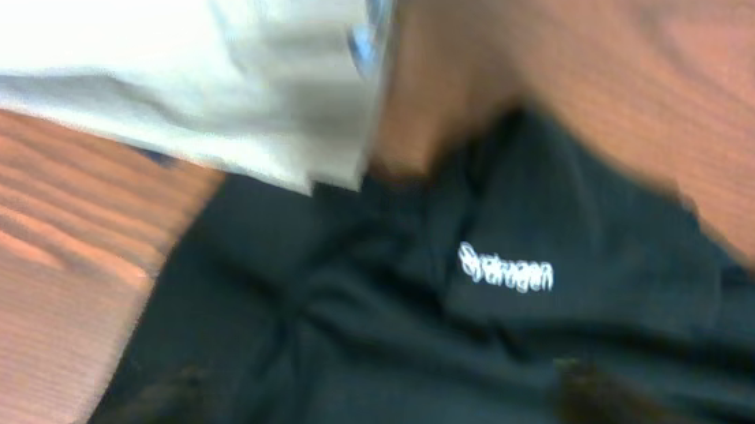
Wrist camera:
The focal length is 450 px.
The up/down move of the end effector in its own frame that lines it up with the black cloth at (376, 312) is 7.8 cm down.
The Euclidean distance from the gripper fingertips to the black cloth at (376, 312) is 14.8 cm.
